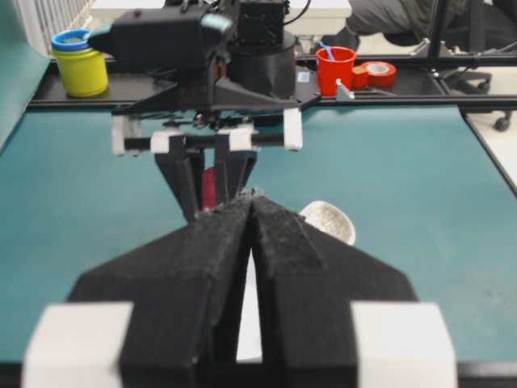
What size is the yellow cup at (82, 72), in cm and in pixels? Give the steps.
Real span ~ 7.0 cm
Edge pixels: (59, 73), (106, 72)
Span in pixels = sqrt((106 - 59)**2 + (73 - 72)**2) = 47 px
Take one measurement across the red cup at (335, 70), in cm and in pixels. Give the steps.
Real span ~ 5.2 cm
Edge pixels: (317, 72), (351, 70)
Span in pixels = sqrt((351 - 317)**2 + (72 - 70)**2) = 34 px
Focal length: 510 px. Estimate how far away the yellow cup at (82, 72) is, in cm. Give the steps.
Distance from the camera = focal length * real span / span in pixels = 510 * 7.0 / 47 = 76.0 cm
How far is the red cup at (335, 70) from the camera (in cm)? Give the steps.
Distance from the camera = focal length * real span / span in pixels = 510 * 5.2 / 34 = 78.0 cm
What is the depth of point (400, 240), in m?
0.524
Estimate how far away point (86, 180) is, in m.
0.615
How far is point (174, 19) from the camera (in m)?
0.312
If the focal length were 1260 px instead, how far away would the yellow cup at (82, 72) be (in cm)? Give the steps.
Distance from the camera = focal length * real span / span in pixels = 1260 * 7.0 / 47 = 187.7 cm
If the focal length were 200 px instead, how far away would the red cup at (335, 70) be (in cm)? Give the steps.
Distance from the camera = focal length * real span / span in pixels = 200 * 5.2 / 34 = 30.6 cm
